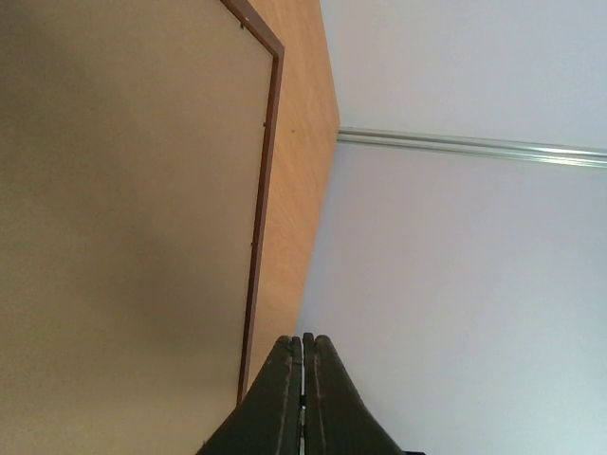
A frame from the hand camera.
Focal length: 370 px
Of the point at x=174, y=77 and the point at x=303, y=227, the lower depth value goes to the point at x=174, y=77.
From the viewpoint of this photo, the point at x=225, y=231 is 354 mm away.
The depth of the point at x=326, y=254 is 800 mm.
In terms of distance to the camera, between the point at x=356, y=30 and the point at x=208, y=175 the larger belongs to the point at x=356, y=30.
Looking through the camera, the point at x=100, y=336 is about 216 mm away.
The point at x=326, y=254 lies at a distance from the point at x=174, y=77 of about 592 mm.
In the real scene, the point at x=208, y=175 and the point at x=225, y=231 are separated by 65 mm, point to point.
